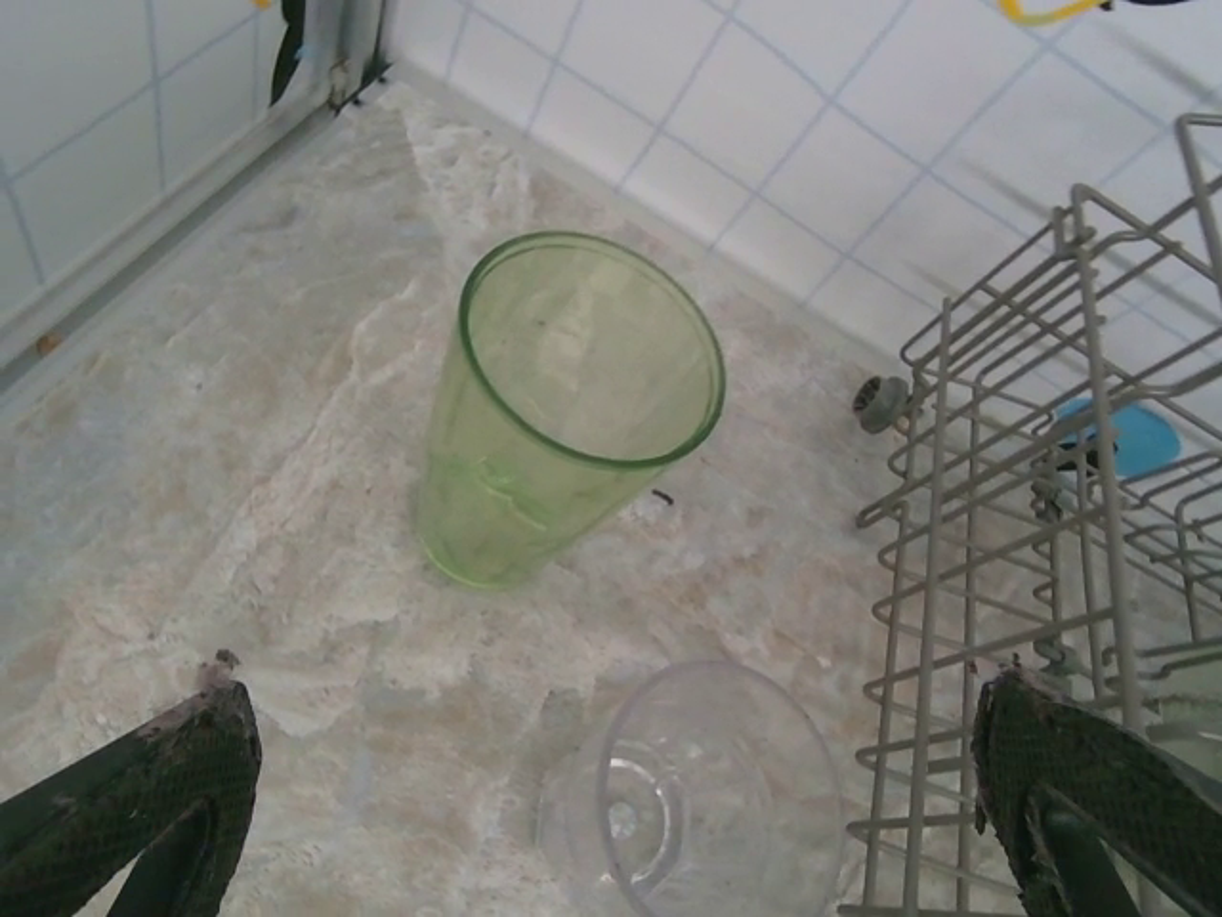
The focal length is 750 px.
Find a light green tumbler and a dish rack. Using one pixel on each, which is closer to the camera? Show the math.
Light green tumbler: pixel (583, 373), depth ≈ 27.0 cm
Dish rack: pixel (1054, 562), depth ≈ 44.5 cm
Compare the depths: 27.0 < 44.5
Closer to the camera: light green tumbler
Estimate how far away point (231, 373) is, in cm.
31.9
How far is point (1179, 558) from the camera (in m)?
0.52
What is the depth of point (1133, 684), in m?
0.20
